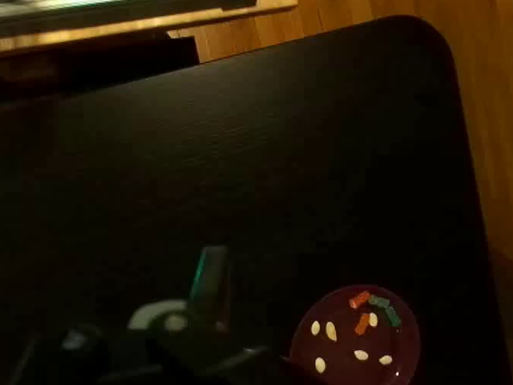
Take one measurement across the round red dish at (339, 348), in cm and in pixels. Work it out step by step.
Physical size ≈ 18.4 cm
Opposite edges: (290, 346), (420, 332)
Apparent size = √((420 - 290)² + (346 - 332)²) = 131 px
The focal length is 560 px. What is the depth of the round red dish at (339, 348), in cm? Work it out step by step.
Depth = focal length · physical size / apparent size = 560 · 18.4 / 131 = 78.7 cm
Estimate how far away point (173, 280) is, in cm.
66.9
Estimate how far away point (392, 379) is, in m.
0.766
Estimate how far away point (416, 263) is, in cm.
76.0
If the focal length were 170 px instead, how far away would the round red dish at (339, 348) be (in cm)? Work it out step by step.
Depth = focal length · physical size / apparent size = 170 · 18.4 / 131 = 23.9 cm
